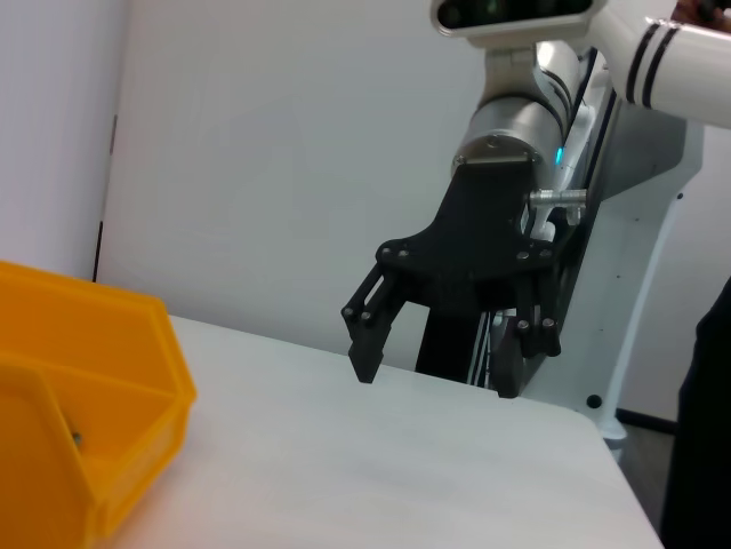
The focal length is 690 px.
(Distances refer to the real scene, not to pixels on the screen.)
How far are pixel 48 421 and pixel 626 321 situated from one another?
1.91 m

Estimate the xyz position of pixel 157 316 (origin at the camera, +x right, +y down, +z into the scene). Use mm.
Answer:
(-133, 25, 460)

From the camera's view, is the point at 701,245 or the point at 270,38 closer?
the point at 270,38

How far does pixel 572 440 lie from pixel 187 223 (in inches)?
19.01

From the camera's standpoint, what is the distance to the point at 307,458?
548mm

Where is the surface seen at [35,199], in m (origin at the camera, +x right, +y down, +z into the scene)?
(-0.315, -0.076, 0.686)

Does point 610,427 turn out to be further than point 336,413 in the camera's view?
Yes

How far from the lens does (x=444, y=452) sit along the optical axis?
1.986ft

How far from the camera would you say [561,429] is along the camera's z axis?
0.71m

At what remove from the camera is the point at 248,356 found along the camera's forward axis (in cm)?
72.3

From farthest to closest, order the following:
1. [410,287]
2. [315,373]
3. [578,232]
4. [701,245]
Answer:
[701,245] > [578,232] > [315,373] > [410,287]

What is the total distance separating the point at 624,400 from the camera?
9.349ft

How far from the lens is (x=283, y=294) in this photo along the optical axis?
818mm

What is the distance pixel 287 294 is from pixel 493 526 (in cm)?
39.2

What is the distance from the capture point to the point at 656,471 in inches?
98.29

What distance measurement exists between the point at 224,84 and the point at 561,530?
0.56 meters

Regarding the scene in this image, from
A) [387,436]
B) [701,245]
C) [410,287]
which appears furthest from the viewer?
[701,245]

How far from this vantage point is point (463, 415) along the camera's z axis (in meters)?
0.69

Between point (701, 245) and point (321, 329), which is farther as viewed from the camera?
point (701, 245)

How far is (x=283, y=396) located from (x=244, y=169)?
11.05 inches

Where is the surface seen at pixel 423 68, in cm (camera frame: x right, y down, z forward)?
(6.8, -22.2, 73.9)

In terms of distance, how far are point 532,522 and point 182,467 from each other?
0.860 ft

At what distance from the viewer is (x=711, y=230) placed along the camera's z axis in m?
2.65
